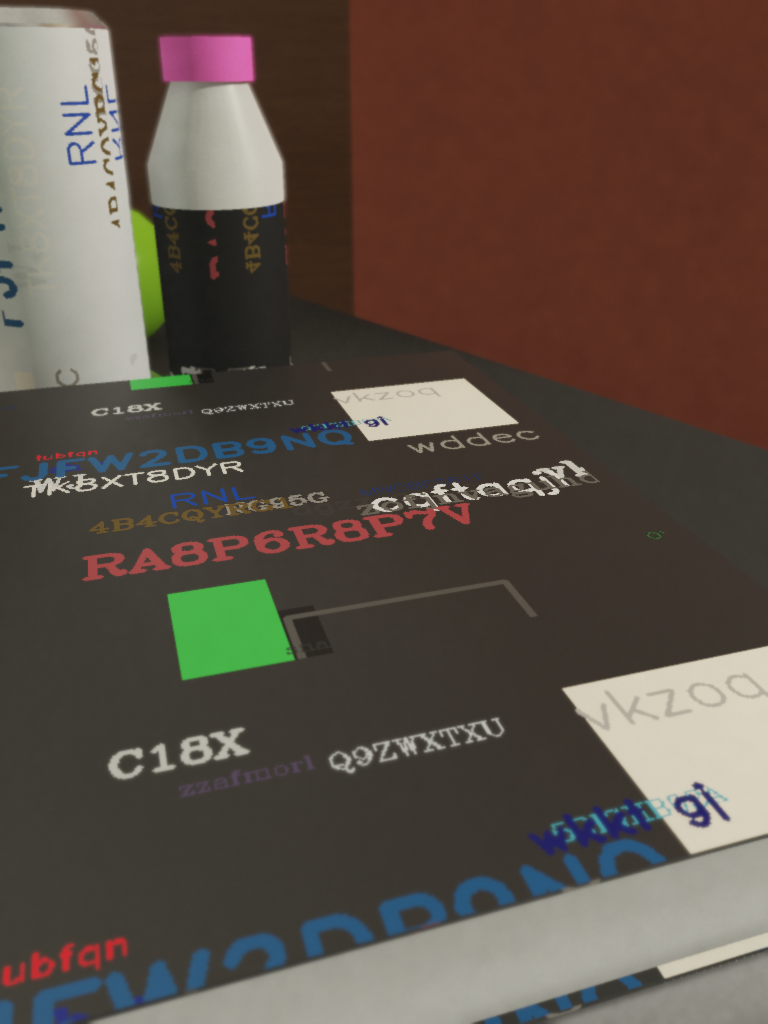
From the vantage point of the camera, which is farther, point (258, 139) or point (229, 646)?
point (258, 139)

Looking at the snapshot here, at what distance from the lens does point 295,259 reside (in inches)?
127.51

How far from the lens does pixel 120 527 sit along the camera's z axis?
202 mm

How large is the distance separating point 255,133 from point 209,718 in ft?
0.74

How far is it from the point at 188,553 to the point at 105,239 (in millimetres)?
146

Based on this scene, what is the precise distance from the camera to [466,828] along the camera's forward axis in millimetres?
123

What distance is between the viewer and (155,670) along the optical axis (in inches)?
6.10

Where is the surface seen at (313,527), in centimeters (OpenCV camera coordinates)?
(-1.6, 0.4, 20.2)

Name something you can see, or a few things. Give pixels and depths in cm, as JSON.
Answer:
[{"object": "bottle", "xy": [218, 213], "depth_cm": 30.0}]

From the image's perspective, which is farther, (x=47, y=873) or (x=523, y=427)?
(x=523, y=427)

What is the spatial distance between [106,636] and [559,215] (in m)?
0.47

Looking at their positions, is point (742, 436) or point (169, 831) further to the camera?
point (742, 436)

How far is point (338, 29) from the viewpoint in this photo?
296.8 centimetres

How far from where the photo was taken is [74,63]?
265 millimetres

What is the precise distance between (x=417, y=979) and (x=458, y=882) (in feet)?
0.05

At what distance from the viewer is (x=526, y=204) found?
0.57 metres

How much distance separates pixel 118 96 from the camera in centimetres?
282.0

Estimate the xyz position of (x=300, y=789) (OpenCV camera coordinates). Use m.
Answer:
(-0.012, 0.040, 0.129)
